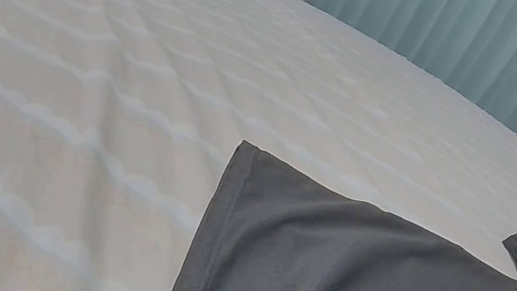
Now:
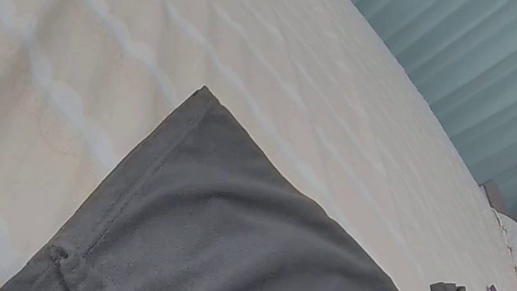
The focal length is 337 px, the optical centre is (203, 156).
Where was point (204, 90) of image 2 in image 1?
[244, 144]
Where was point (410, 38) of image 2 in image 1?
[401, 26]
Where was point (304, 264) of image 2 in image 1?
[376, 256]
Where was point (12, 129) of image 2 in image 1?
[111, 220]
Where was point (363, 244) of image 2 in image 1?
[424, 225]
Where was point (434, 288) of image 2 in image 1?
[507, 242]
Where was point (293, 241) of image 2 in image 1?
[361, 240]
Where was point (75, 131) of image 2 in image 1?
[158, 208]
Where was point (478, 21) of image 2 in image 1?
out of view
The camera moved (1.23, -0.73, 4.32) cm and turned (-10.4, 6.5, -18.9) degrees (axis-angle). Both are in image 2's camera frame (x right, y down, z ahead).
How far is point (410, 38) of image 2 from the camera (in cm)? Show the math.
In image 1: (401, 26)
Lens distortion: too large to triangulate
Depth by eye ≈ 128.5 cm
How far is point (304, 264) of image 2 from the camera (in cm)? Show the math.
In image 1: (376, 256)
Lens distortion: too large to triangulate
Depth by eye ≈ 22.9 cm
